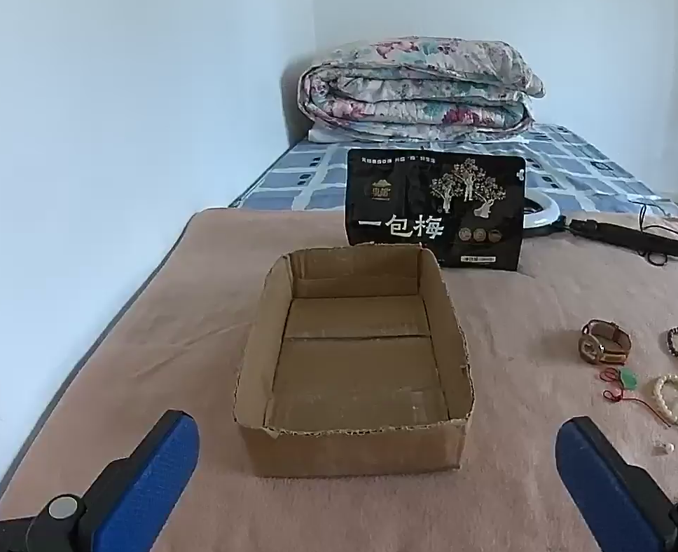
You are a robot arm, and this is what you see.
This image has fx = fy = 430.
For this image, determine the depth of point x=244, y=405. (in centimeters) About 30.9 centimeters.
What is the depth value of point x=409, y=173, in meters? About 0.544 meters.
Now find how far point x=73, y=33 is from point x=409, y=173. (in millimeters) About 470 millimeters.
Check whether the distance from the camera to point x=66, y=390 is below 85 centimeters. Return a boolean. True
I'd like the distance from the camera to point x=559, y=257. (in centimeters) About 56.5 centimeters.
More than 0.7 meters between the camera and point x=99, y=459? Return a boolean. False
